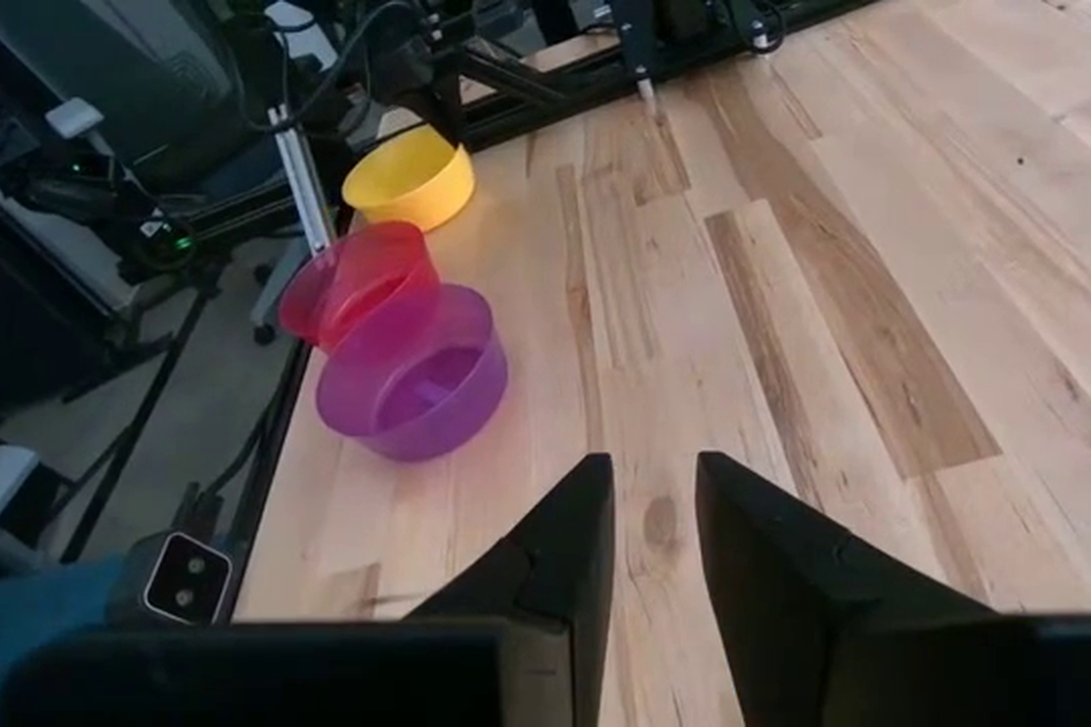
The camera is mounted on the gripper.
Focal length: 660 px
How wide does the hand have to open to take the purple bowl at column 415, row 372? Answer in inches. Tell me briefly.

I'd say 4.7 in.

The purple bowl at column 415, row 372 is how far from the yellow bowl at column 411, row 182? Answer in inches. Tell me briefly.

It comes to 8.8 in.

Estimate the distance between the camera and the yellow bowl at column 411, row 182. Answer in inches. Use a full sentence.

The yellow bowl at column 411, row 182 sits about 23.3 in away.

